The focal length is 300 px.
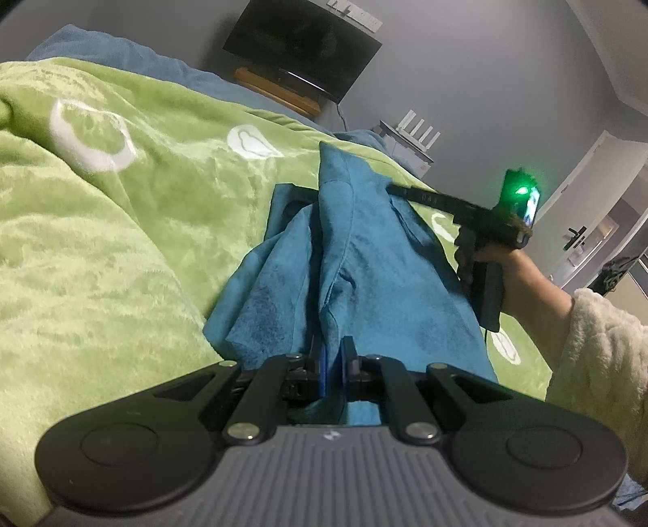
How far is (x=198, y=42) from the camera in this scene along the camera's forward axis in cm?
128.6

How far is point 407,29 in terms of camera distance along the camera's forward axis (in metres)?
1.42

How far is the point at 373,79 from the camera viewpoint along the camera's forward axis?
1.65 meters

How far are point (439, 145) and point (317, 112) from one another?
99.4 cm

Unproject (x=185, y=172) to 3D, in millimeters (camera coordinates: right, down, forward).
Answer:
(-162, -113, 298)

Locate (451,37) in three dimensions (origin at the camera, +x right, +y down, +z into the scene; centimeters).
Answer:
(82.7, -159.5, 144.5)

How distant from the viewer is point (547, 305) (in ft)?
0.85

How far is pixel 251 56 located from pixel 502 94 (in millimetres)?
1806

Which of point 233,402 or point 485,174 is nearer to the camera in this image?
point 233,402

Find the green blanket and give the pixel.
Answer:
(101, 243)

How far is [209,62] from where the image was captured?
54.77 inches

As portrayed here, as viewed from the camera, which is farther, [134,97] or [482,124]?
[482,124]

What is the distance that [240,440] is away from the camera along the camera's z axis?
0.06 meters

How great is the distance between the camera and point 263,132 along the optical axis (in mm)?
509

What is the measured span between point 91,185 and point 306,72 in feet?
5.53

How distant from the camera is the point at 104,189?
0.19 meters

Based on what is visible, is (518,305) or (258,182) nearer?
(518,305)

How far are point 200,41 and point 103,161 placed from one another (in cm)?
179.0
